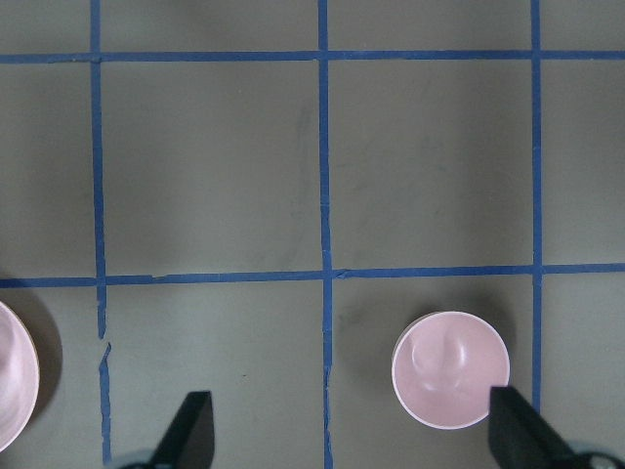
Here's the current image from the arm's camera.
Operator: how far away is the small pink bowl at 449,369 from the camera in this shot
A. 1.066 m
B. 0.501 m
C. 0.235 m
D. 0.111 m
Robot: B
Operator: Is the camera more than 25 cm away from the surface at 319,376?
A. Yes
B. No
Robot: A
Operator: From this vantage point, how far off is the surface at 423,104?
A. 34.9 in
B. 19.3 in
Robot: B
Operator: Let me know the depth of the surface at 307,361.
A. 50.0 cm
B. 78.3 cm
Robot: A
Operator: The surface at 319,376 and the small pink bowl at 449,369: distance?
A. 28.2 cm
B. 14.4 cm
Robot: B
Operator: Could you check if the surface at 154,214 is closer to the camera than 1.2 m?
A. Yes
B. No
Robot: A
